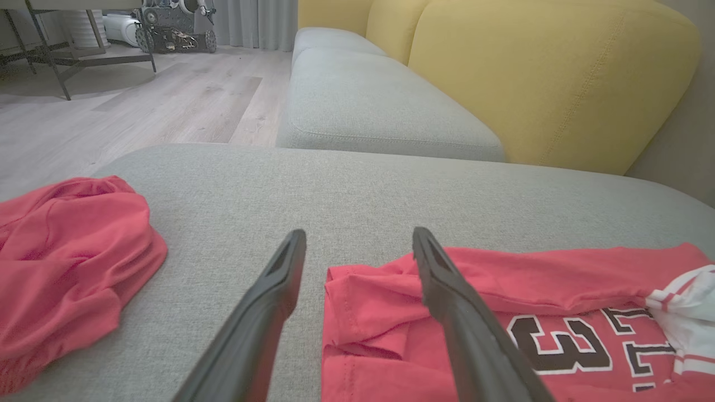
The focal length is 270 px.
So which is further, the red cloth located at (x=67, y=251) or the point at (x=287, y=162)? The point at (x=287, y=162)
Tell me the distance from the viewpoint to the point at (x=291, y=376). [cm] About 17 centimetres
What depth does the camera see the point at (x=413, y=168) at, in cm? About 41 centimetres
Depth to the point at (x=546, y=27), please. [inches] About 25 inches
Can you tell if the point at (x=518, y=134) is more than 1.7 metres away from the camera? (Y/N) N
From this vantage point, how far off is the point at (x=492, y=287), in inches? About 8 inches
